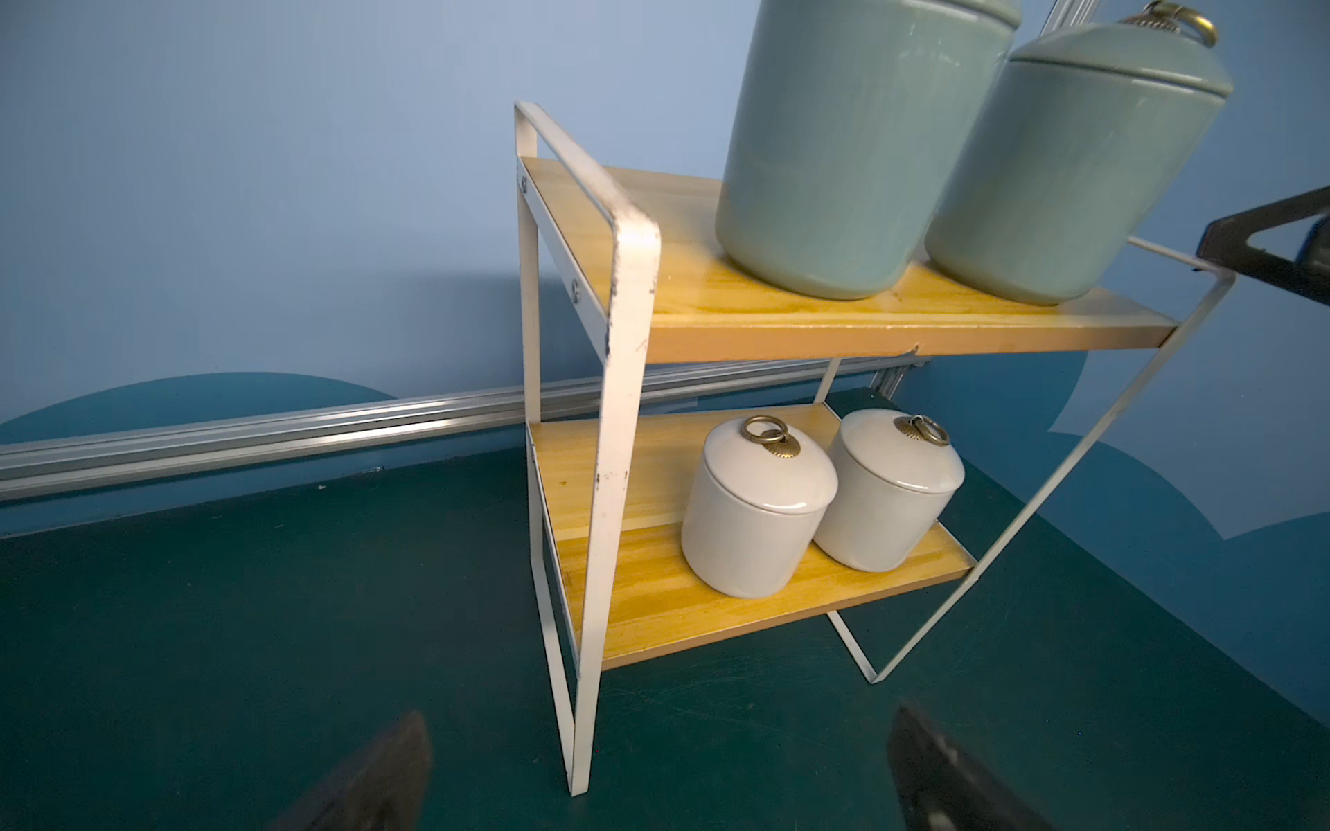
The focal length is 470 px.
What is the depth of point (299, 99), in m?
0.335
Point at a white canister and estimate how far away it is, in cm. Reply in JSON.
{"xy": [764, 486], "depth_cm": 23.0}
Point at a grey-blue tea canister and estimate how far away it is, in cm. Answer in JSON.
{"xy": [866, 76], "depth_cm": 12.2}
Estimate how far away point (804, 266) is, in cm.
15.2
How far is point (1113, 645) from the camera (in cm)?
49.0
